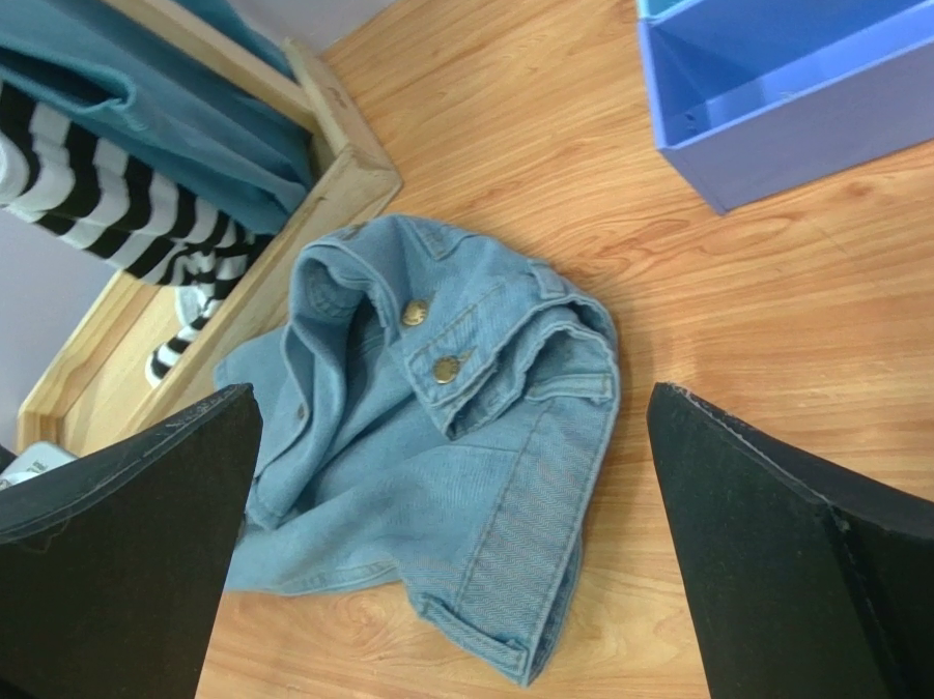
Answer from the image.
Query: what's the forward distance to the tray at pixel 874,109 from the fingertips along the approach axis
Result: 0.156 m
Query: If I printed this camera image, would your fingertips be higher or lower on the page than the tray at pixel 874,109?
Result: lower
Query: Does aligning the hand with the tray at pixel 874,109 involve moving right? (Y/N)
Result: Y
